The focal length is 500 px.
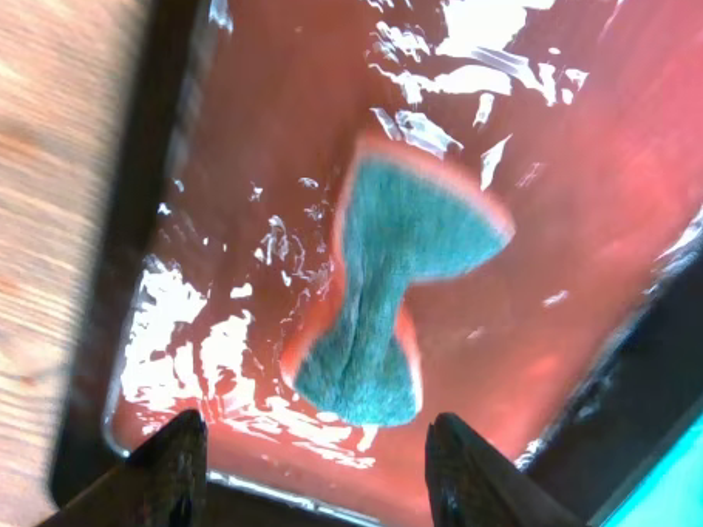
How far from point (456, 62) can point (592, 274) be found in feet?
0.29

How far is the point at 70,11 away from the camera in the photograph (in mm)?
147

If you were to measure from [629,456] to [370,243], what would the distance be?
0.12 m

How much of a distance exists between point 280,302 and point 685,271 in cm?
14.0

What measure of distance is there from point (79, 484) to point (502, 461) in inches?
7.18

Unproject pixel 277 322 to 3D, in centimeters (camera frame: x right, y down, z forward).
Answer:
(-2.8, 2.2, 18.9)

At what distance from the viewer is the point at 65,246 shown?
0.18m

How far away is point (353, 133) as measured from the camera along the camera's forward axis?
0.524 ft

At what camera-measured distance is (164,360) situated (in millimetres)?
196

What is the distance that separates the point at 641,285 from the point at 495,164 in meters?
0.07

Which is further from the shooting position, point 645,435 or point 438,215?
point 645,435

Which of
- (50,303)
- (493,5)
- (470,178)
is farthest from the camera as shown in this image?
(50,303)

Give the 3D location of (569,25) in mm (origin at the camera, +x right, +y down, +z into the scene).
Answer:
(62, -68, 145)

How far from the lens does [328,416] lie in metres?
0.21

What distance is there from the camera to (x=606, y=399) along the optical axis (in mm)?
193

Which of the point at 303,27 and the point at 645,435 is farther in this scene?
the point at 645,435

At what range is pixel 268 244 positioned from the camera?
0.18 metres

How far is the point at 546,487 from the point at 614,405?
1.79 inches

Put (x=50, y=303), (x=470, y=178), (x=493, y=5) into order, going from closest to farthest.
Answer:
(x=493, y=5) → (x=470, y=178) → (x=50, y=303)

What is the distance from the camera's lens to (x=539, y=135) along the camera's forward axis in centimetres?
15.9

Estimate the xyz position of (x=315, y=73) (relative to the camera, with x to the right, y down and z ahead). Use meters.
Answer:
(-0.011, -0.058, 0.152)

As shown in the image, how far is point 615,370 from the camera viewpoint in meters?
0.19

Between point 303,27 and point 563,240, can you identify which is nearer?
point 303,27
